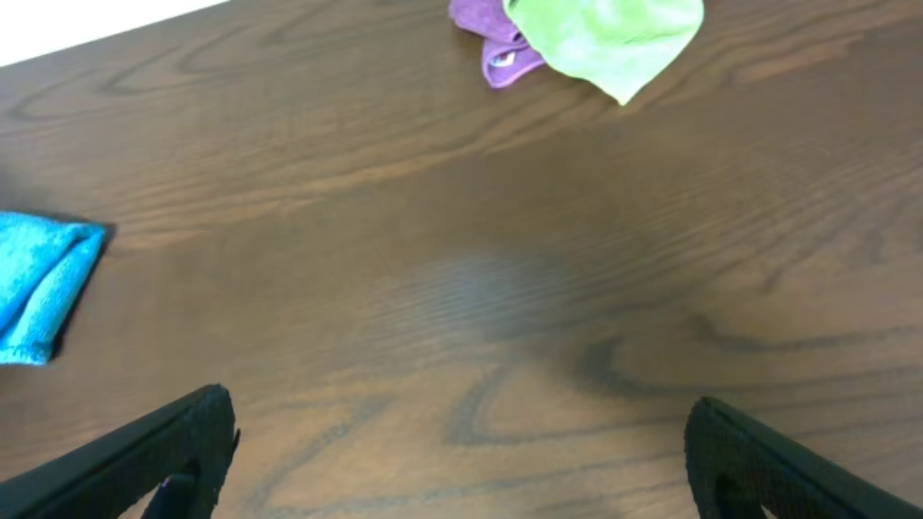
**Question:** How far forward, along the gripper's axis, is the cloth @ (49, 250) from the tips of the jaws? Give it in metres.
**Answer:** The cloth @ (49, 250): 0.274 m.

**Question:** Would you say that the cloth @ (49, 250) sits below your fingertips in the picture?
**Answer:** No.

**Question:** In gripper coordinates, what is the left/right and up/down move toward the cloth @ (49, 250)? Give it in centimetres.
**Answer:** It's 33.7 cm left and 8.1 cm down.

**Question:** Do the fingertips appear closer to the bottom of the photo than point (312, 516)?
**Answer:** No.

